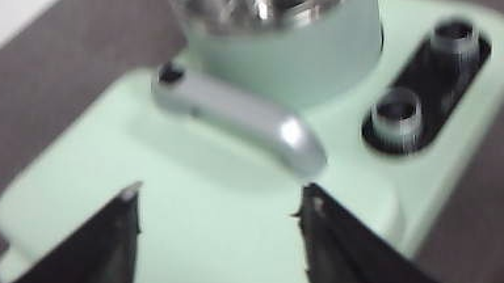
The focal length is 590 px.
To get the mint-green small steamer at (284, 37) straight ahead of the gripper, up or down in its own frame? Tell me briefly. Move down.
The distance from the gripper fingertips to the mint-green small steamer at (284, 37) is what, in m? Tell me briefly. roughly 0.289m
